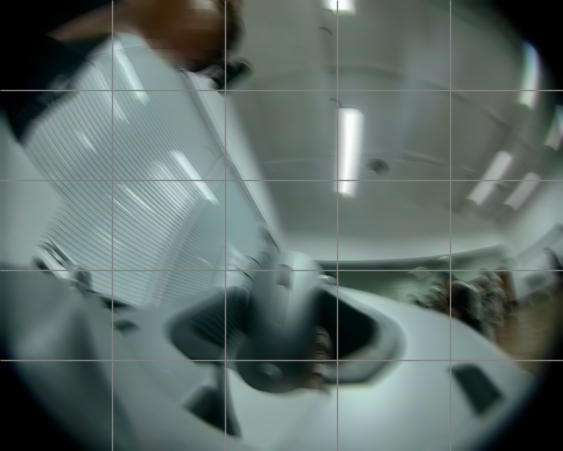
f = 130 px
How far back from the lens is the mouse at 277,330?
7.1 centimetres
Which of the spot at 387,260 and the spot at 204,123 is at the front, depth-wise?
the spot at 204,123
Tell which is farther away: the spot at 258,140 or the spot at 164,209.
the spot at 258,140
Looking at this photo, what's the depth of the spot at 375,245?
249.3 centimetres
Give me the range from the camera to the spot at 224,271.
111.9 centimetres
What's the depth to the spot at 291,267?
9.5 centimetres
